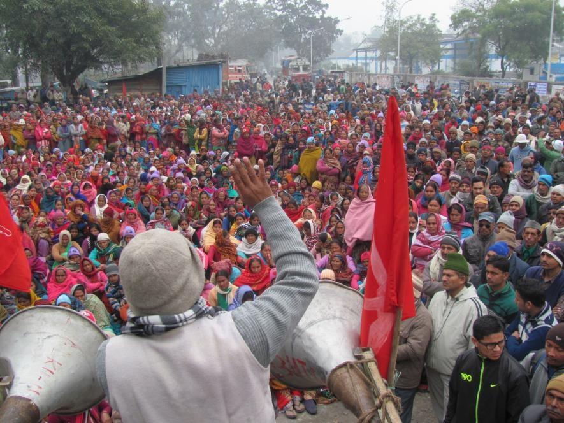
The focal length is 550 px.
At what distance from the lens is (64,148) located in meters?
14.2

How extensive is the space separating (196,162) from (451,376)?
9670 millimetres

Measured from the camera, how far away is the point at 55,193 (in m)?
9.15

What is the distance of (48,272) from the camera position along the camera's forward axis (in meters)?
6.79

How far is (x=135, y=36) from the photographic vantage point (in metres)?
22.3

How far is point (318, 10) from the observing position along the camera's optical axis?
5962 centimetres

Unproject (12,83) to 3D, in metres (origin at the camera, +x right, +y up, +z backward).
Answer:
(-13.88, 6.58, -28.31)

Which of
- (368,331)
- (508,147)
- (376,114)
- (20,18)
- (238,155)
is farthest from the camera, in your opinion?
(20,18)

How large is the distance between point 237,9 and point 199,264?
222 ft

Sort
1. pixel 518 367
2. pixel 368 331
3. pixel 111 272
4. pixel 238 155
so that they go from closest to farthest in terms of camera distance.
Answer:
pixel 368 331 → pixel 518 367 → pixel 111 272 → pixel 238 155

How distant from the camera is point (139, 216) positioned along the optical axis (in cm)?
828

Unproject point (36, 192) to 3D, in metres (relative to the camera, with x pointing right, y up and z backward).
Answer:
(-4.18, 0.33, -9.38)

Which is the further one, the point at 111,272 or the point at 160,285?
the point at 111,272

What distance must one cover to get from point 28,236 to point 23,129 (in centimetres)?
770

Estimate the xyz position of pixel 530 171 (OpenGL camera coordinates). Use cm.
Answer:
(298, 49, -659)

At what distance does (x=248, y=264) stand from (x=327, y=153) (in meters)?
4.55

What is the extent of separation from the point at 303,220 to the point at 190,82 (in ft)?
66.9

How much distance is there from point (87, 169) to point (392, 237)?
10447 millimetres

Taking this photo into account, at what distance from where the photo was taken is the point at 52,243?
25.0 ft

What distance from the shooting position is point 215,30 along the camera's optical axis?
63.7 m

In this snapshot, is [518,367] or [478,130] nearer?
[518,367]

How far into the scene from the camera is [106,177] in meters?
10.2

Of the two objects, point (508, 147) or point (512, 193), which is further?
point (508, 147)
